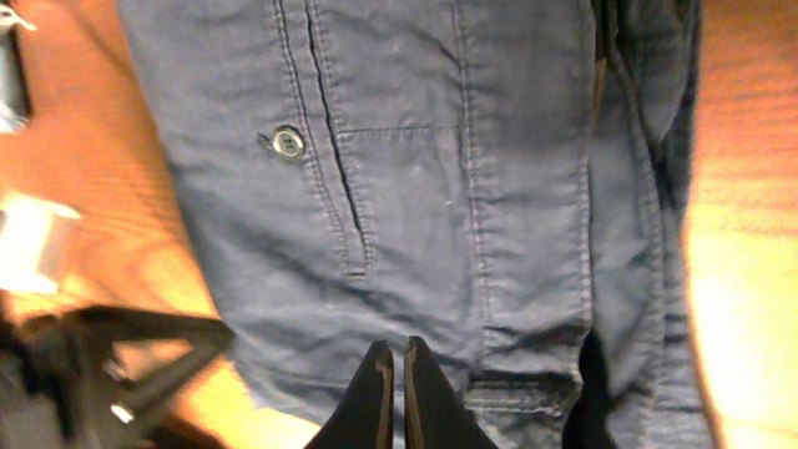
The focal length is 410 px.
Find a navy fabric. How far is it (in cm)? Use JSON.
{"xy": [464, 225], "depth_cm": 16.9}
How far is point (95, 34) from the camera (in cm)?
28.1
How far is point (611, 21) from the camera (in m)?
0.131
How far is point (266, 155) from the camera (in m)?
0.194
